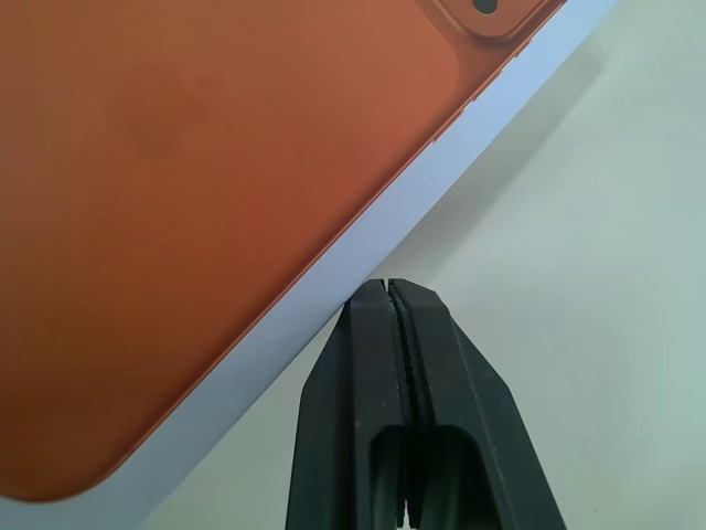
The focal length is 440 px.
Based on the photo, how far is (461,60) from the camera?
0.103 m

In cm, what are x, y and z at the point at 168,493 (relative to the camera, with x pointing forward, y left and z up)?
(8.1, 3.3, -4.3)

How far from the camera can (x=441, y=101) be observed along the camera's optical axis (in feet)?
0.332

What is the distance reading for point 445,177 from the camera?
0.316ft

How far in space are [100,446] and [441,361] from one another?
6.4 centimetres

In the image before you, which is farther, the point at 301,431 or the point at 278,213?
the point at 278,213

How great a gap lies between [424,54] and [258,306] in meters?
0.070

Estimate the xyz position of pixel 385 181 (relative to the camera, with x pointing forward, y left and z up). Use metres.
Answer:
(0.097, -0.009, 0.018)

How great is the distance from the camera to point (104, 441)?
79 mm

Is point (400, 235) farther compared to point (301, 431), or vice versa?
point (400, 235)

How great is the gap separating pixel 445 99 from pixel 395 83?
0.040ft

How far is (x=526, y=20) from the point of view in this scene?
0.352ft

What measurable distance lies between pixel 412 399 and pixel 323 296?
30 millimetres

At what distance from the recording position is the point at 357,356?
6.8 cm

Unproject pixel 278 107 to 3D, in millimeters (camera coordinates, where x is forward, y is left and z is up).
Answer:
(97, 15, 35)

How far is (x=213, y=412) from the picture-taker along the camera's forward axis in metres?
0.081

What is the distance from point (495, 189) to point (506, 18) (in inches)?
2.46

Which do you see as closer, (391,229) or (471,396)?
(471,396)

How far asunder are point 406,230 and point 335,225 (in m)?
0.015

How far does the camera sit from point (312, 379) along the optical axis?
0.071 metres

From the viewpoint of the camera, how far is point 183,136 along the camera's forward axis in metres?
0.093
